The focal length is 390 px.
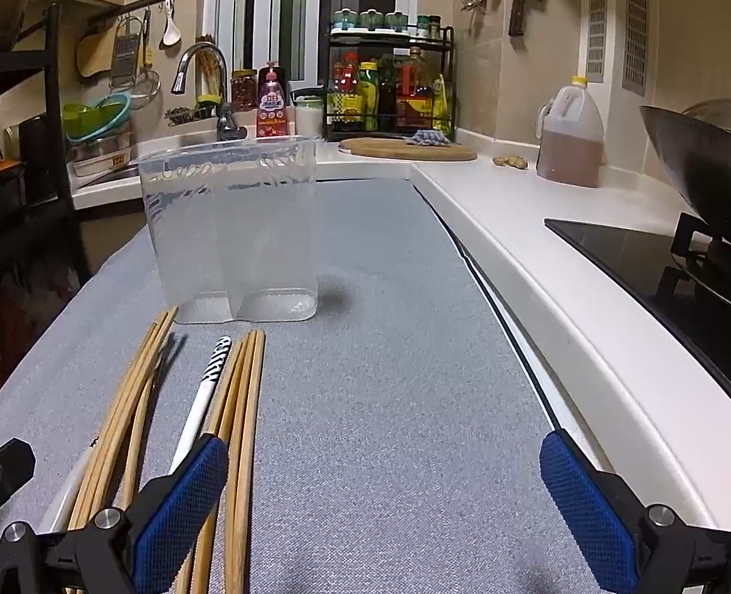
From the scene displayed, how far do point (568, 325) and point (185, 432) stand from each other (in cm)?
25.9

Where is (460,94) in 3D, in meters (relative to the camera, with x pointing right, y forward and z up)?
(0.284, 1.057, 0.637)

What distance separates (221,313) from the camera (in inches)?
13.08

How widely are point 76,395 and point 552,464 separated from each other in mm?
323

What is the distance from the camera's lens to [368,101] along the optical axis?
43.17 inches

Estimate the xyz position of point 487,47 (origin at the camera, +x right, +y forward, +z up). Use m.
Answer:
(0.308, 0.823, 0.666)

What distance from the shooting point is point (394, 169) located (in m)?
0.777

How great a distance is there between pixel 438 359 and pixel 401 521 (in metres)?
0.139

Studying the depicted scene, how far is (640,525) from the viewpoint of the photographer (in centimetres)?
5.6

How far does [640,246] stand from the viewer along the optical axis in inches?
15.17

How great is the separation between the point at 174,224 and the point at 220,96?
982 millimetres

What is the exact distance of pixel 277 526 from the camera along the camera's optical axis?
16.7cm

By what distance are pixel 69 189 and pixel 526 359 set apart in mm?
991

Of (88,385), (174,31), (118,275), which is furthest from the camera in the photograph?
(174,31)

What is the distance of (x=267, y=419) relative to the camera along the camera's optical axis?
0.234 meters

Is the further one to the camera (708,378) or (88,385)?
(88,385)

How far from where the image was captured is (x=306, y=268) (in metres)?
0.325

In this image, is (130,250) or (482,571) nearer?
(482,571)

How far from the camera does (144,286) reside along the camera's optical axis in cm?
39.7

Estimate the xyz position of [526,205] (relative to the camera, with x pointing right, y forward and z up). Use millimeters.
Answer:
(230, 511, 136)

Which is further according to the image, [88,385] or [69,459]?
[88,385]

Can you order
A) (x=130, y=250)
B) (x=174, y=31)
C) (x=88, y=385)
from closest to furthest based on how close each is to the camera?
(x=88, y=385) → (x=130, y=250) → (x=174, y=31)

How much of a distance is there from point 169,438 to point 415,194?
1.926 feet
